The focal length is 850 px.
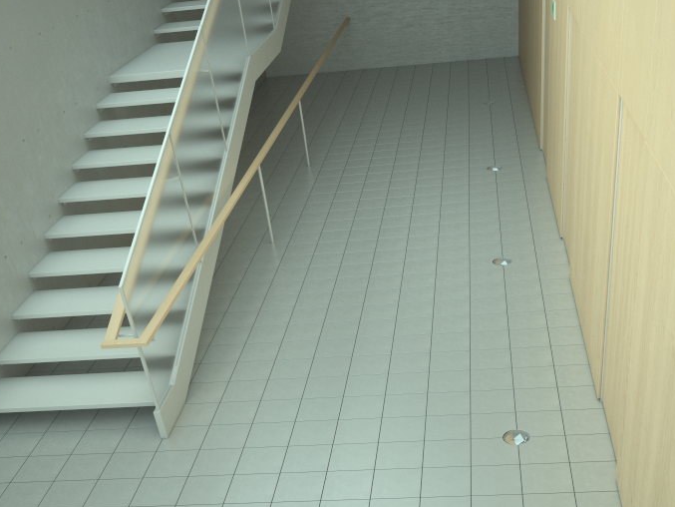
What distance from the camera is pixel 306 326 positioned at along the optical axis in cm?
768

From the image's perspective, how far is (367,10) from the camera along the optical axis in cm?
1714

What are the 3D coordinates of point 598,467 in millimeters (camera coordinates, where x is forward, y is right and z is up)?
(5225, 1673, -1311)

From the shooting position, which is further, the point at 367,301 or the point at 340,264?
the point at 340,264

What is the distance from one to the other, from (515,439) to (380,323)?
2176mm

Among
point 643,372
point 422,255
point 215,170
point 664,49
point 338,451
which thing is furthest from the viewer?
point 422,255

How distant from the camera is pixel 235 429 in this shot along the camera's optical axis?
6220mm

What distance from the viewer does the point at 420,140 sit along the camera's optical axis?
500 inches

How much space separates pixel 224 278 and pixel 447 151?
438 centimetres

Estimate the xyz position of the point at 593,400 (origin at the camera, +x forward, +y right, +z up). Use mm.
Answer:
(5973, 1835, -1002)

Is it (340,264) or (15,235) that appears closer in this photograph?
(15,235)

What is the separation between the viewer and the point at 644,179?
14.3ft

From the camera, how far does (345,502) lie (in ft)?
17.1

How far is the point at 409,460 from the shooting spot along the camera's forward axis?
18.3 ft

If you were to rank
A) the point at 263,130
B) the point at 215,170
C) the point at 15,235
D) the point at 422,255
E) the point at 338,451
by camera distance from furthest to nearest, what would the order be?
the point at 263,130
the point at 422,255
the point at 215,170
the point at 15,235
the point at 338,451

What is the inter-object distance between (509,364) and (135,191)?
13.0ft

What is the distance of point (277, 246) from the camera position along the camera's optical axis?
9.59 meters

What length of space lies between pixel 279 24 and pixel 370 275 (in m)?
4.29

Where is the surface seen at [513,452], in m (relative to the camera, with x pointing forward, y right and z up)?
(5.50, 1.17, -1.27)

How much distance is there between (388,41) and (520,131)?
539 cm

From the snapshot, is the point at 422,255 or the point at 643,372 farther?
the point at 422,255

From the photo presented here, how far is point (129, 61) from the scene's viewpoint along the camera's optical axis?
10880mm

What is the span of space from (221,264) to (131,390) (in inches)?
112
